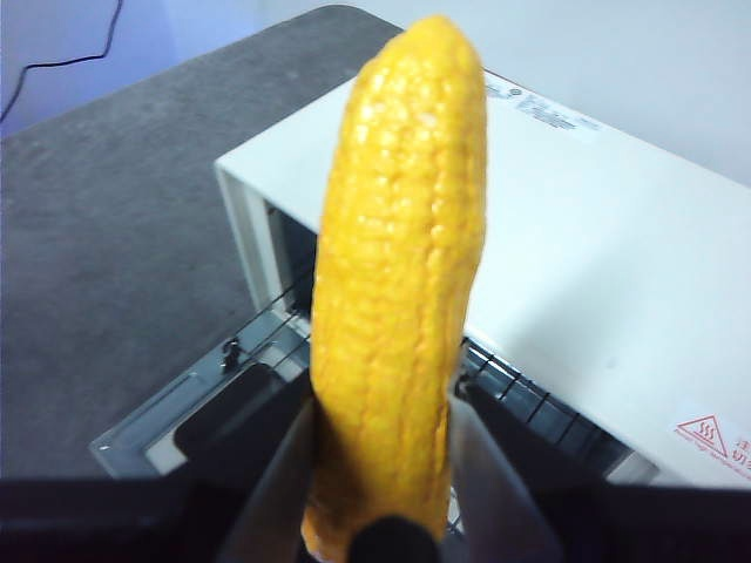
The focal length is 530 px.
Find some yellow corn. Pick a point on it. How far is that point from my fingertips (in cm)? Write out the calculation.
Where the fingertips would meet: at (384, 381), depth ≈ 13.4 cm
Yellow corn: at (399, 270), depth ≈ 10.0 cm
Ahead = object depth - fingertip depth = 10.0 - 13.4 = -3.4 cm
Right of the fingertips ≈ 0.3 cm
Down from the fingertips ≈ -2.8 cm
Total distance = sqrt(ahead^2 + right^2 + down^2) = sqrt((-3.4)^2 + 0.3^2 + (-2.8)^2) = 4.4 cm
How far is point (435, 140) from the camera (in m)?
0.096
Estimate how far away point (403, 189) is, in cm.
9.7
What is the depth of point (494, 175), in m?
0.330
